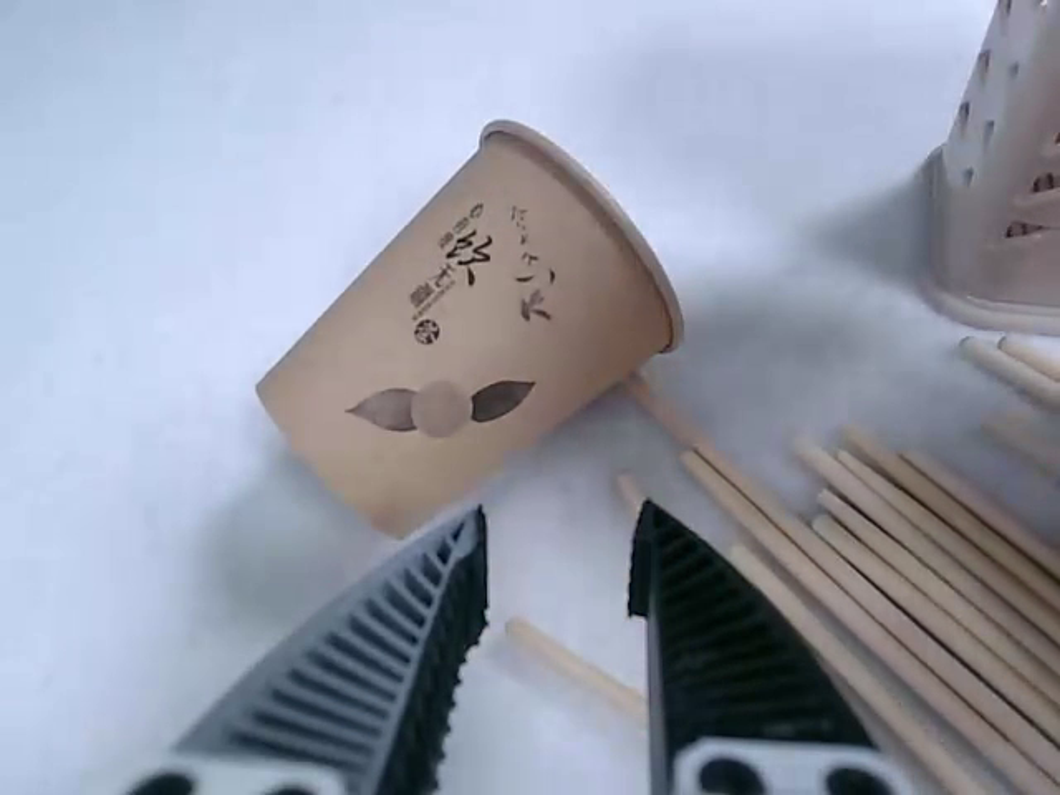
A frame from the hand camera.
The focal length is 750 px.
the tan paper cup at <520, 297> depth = 14.5 centimetres.
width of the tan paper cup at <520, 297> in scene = 5.1 centimetres.
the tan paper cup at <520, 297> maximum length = 7.7 centimetres.
